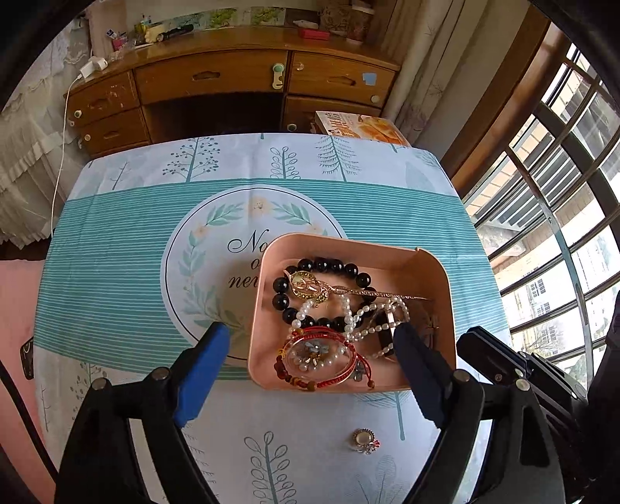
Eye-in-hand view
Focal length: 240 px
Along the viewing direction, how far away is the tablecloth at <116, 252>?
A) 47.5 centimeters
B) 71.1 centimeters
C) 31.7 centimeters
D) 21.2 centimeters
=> D
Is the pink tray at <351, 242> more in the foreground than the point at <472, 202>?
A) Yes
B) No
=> A
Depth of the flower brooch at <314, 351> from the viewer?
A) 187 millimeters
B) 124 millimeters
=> A
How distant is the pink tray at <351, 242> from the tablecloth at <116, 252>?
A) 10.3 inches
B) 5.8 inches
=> A
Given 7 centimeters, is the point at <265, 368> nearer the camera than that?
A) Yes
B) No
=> B
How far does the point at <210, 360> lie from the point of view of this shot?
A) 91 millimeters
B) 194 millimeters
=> A
